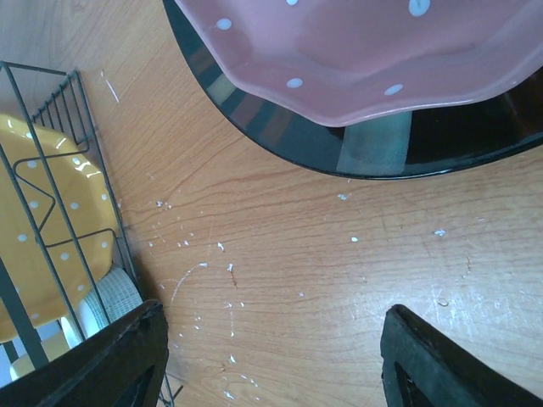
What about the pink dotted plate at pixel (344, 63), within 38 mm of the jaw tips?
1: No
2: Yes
1
